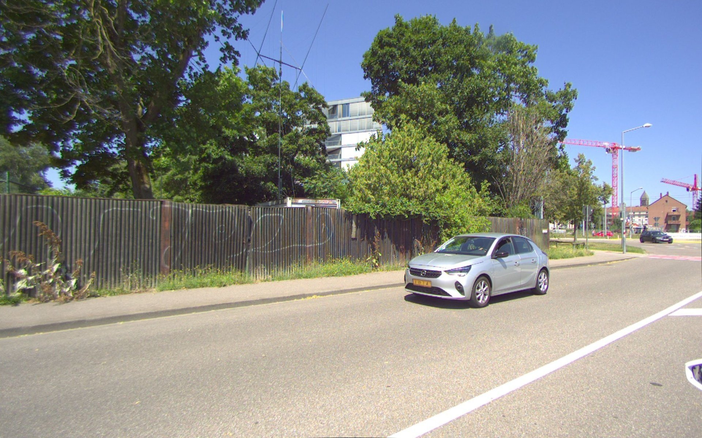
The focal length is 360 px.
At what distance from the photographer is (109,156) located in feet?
58.3

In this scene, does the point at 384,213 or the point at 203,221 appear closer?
the point at 203,221

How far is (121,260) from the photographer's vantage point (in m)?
8.23

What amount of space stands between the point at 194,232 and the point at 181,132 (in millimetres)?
7174

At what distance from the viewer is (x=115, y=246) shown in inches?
320

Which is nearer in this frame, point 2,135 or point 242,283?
point 242,283

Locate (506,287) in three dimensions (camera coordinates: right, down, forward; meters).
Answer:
(3.31, 1.38, 7.79)

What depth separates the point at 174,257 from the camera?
886cm

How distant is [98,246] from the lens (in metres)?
7.97

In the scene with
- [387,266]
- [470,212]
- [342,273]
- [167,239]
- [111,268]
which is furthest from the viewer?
[470,212]

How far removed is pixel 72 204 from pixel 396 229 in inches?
374

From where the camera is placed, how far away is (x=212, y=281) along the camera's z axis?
8.94 metres

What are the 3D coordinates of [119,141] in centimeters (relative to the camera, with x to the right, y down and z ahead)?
(-1066, -350, 1640)

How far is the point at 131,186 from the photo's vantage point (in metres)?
16.3

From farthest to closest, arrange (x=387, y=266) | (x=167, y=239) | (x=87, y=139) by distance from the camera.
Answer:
(x=87, y=139)
(x=387, y=266)
(x=167, y=239)

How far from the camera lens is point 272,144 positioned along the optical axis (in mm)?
28977

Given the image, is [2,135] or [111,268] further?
[2,135]

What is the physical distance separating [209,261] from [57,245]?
3.09 meters

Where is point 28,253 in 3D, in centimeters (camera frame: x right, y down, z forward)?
(-654, 62, 723)

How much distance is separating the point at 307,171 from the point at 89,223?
2730 centimetres

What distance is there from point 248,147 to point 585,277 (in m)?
27.8

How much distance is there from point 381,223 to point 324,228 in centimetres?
235

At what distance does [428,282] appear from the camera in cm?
788
